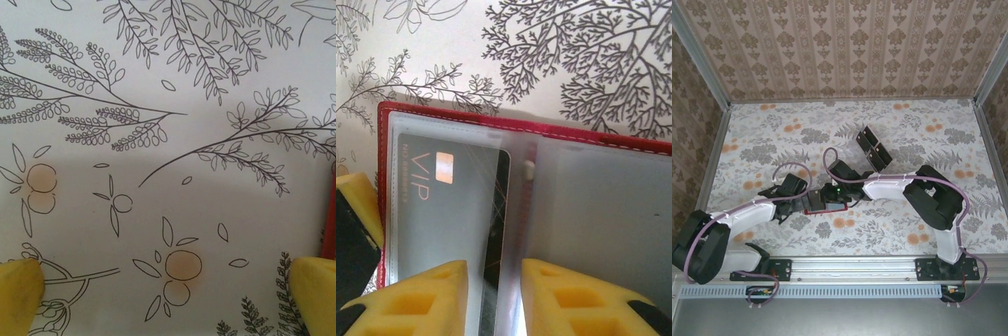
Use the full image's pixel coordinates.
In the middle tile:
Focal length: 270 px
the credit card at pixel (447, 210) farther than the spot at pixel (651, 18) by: 43 millimetres
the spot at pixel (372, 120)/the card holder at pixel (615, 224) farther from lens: The spot at pixel (372, 120)
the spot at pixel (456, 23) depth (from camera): 104 millimetres
